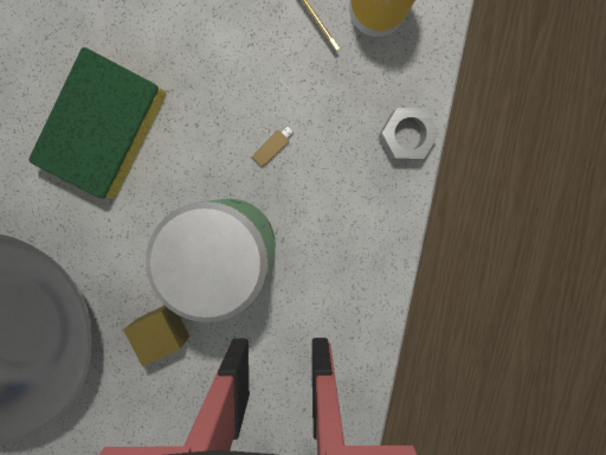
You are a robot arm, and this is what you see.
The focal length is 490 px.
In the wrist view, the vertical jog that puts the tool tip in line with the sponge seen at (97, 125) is 97 millimeters up.
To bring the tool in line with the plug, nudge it left.
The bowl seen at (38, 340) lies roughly 332 millimeters from the fingertips.
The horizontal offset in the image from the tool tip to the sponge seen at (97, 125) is 149 millimeters to the left.
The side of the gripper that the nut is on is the right.
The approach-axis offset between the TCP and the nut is 242 millimeters.
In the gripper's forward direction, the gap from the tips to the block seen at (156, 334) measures 214 millimeters.
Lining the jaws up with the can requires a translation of 50 millimeters to the left and 10 millimeters up.
